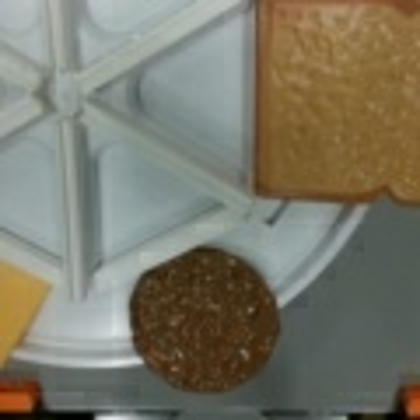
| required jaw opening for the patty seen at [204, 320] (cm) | 7 |
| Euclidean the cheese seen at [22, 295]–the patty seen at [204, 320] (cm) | 9 |
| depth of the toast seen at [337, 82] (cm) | 20 |
